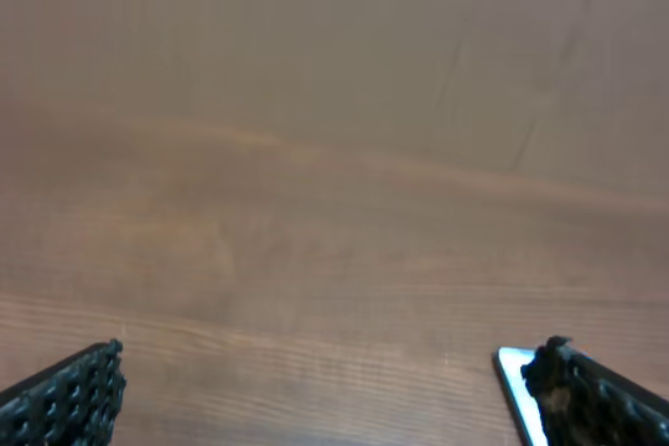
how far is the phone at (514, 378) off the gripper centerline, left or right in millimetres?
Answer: 148 mm to the right.
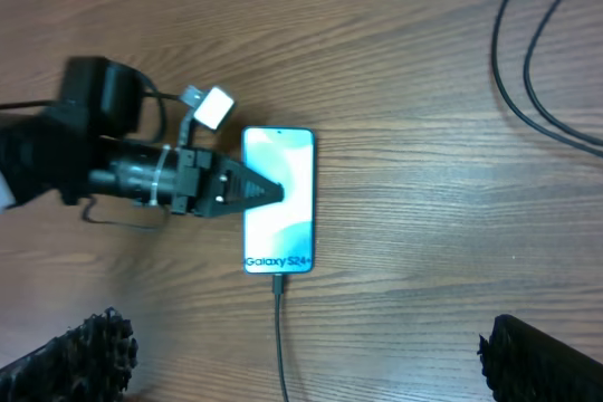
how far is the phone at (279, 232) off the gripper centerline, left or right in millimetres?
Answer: 42 mm to the left.
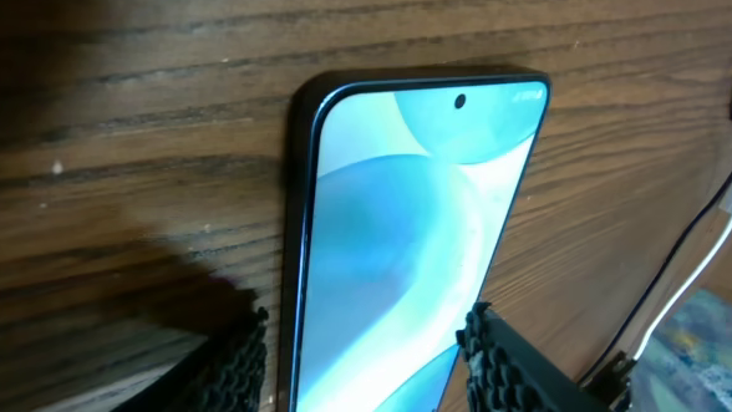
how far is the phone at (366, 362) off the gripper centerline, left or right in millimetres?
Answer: 6 mm to the right.
